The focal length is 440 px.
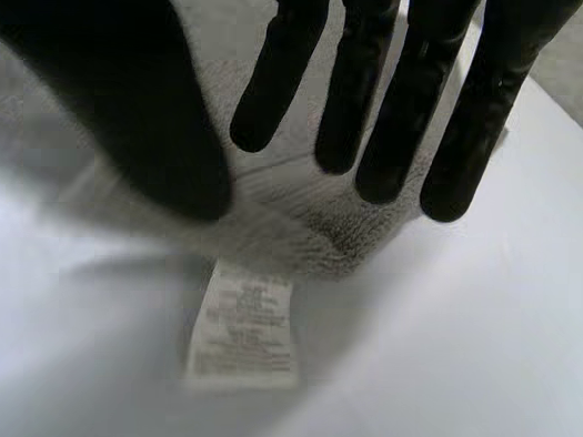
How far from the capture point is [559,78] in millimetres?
550

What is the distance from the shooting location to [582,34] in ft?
1.704

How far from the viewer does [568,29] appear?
527mm

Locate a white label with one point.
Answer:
[243,324]

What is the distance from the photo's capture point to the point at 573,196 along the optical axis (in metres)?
0.428
